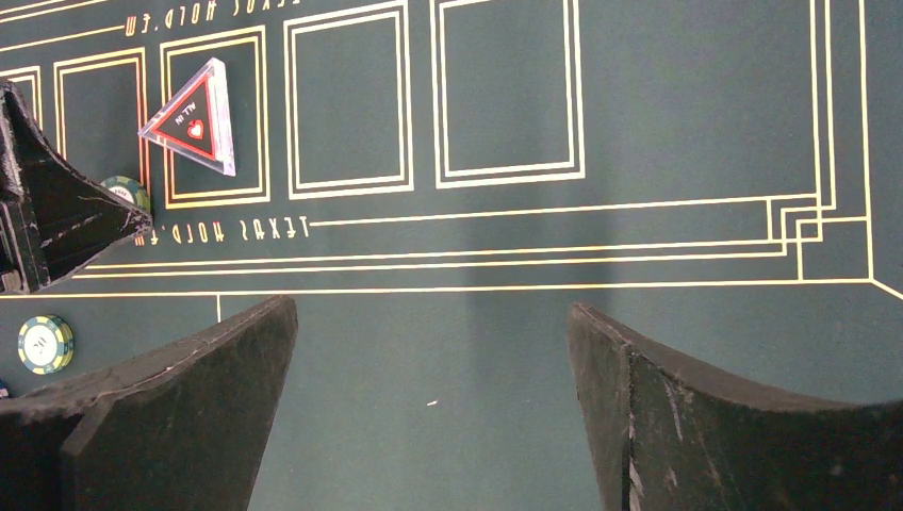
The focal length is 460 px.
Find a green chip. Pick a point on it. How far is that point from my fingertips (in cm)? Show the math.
Where the fingertips would meet: at (428, 308), depth: about 14.9 cm
Green chip: at (45, 334), depth: about 31.2 cm
Forward = object depth - fingertip depth = 31.2 - 14.9 = 16.3 cm
Right of the fingertips: about -27.1 cm
Down from the fingertips: about 3.9 cm
Distance = sqrt(forward^2 + right^2 + down^2) = sqrt(16.3^2 + (-27.1)^2 + 3.9^2) = 31.9 cm
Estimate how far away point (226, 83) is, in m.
0.28
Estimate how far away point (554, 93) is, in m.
0.24
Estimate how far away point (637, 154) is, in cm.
22.7
